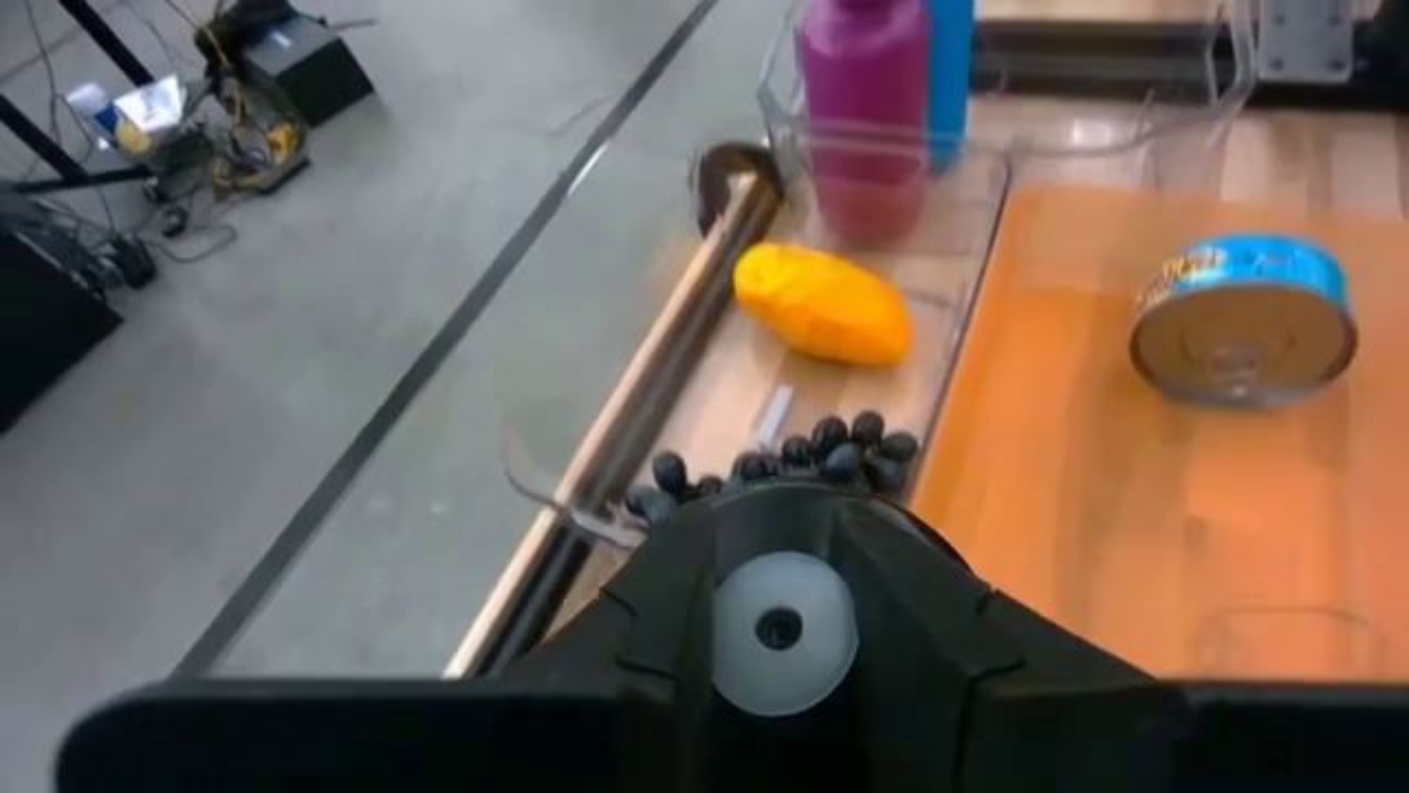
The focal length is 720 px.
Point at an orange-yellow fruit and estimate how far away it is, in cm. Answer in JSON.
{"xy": [815, 298], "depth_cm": 39.6}
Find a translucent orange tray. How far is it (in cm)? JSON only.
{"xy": [1192, 529], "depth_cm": 32.8}
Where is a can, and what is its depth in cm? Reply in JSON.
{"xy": [1244, 327], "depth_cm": 32.0}
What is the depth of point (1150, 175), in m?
0.466
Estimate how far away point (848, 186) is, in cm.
42.0
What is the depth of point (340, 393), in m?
1.798
